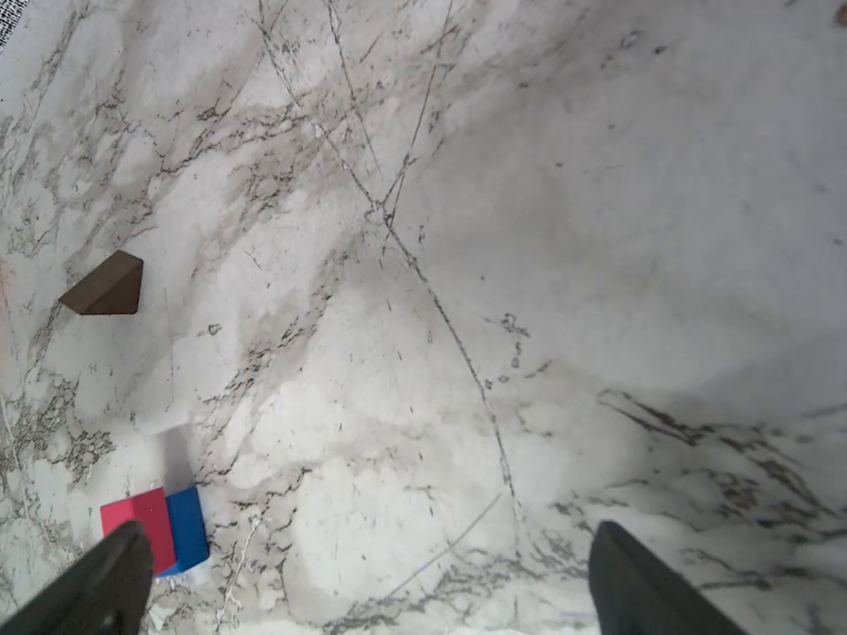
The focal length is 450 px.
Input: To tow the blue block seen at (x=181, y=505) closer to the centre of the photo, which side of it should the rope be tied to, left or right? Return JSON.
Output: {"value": "right"}
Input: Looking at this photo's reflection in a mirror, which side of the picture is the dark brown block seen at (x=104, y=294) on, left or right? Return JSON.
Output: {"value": "right"}
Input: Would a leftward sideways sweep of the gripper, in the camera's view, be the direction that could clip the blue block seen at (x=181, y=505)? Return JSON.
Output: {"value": "yes"}
